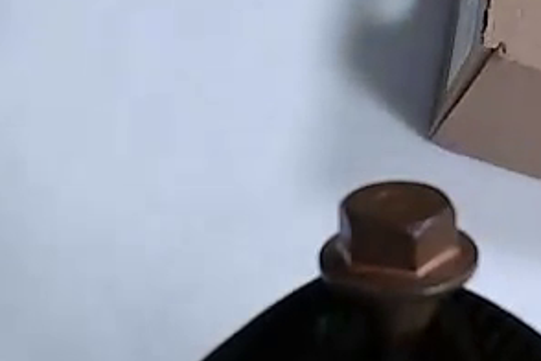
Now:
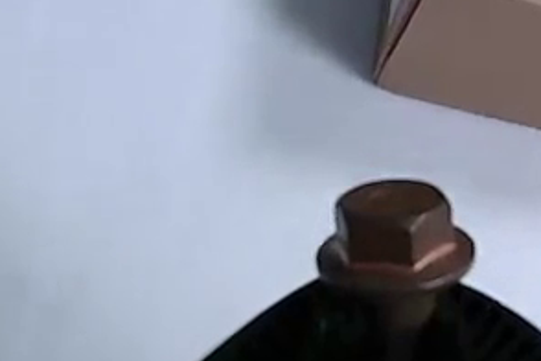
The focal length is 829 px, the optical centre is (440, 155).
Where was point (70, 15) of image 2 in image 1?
[170, 65]
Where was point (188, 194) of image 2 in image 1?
[262, 229]
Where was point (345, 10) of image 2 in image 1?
[407, 70]
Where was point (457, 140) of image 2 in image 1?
[500, 195]
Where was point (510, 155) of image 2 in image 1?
out of view
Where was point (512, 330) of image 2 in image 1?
on the gripper
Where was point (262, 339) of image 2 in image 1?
on the gripper
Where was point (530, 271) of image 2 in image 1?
out of view
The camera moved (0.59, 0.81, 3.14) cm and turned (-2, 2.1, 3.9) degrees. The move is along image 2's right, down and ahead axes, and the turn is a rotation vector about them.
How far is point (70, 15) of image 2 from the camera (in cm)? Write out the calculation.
In image 1: (170, 65)
Lens distortion: small
Without the rotation = (170, 65) rotated by (2, -2.1, -3.9) degrees = (128, 54)
Parallax in x = 128 - 70 = 58 px
Pixels from centre = 128 - 440 = -312 px
Depth = (focal length · move right - pixels from centre · move ahead) / parallax = (829 · 0.59 - (-312) · 3.14) / 58 = (489.11 - (-979.68)) / 58 = 1468.79 / 58 = 25.3 cm
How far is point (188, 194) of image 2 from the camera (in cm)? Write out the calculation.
In image 1: (262, 229)
Lens distortion: small
Without the rotation = (262, 229) rotated by (2, -2.1, -3.9) degrees = (235, 213)
Parallax in x = 235 - 188 = 47 px
Pixels from centre = 235 - 440 = -205 px
Depth = (focal length · move right - pixels from centre · move ahead) / parallax = (829 · 0.59 - (-205) · 3.14) / 47 = (489.11 - (-643.7)) / 47 = 1132.81 / 47 = 24.1 cm
